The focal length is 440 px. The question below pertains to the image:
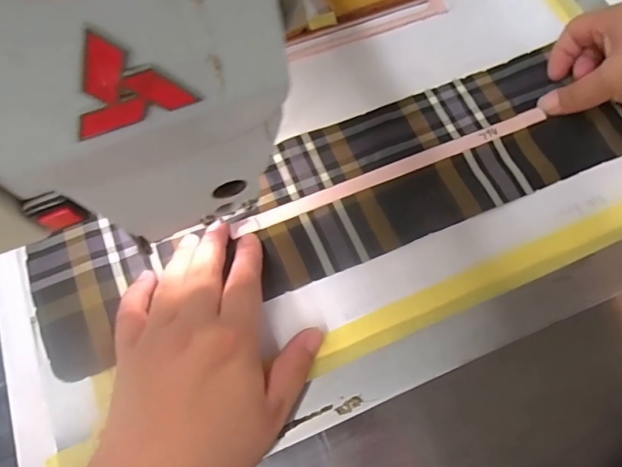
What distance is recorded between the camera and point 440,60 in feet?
1.248

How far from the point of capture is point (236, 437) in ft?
0.834

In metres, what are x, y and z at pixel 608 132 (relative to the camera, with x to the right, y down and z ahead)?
(0.242, -0.082, 0.357)

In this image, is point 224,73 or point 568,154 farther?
point 568,154

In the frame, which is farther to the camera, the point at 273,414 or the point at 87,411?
the point at 87,411

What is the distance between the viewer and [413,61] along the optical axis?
0.380 meters

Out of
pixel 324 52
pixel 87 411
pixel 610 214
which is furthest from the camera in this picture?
pixel 324 52

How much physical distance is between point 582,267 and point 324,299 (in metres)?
0.190

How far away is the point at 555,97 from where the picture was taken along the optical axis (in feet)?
1.151

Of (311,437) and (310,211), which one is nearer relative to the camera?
(311,437)

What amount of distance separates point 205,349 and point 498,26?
14.47 inches

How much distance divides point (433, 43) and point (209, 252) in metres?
0.267

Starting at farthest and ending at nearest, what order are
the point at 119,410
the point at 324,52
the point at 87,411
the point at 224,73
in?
1. the point at 324,52
2. the point at 87,411
3. the point at 119,410
4. the point at 224,73

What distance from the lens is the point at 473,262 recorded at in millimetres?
318

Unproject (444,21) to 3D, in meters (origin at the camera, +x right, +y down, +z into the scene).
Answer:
(0.120, -0.190, 0.394)

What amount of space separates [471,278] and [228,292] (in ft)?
0.560

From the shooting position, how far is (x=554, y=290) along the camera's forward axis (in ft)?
1.047

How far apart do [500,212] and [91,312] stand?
305mm

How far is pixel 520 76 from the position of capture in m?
0.373

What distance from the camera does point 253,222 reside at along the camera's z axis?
329 millimetres

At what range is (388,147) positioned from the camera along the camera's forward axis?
0.352 meters

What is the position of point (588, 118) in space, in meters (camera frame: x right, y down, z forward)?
(0.229, -0.095, 0.361)

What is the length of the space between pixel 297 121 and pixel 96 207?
20.2cm
